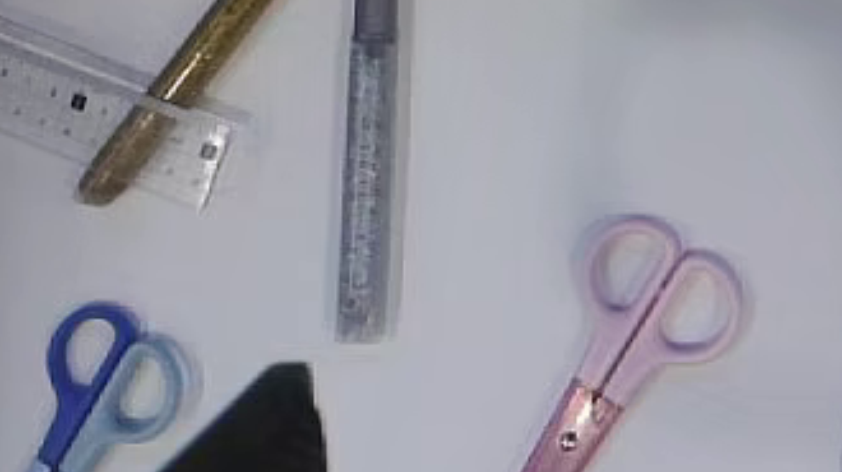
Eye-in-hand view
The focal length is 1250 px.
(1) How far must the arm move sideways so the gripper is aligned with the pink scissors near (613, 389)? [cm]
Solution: right by 1.5 centimetres
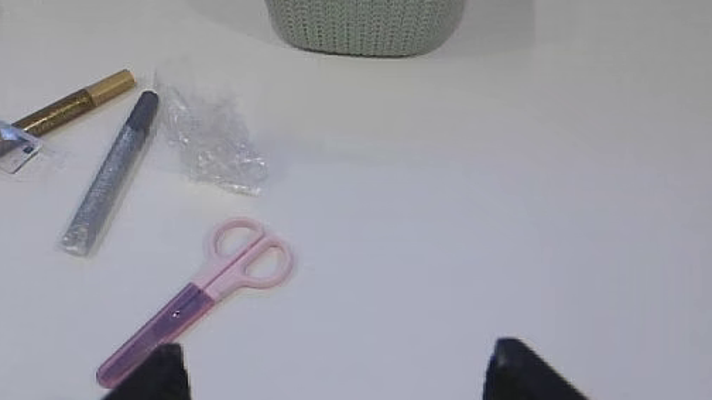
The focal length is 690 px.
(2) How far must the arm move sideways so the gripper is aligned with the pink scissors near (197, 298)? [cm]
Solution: left by 7.0 centimetres
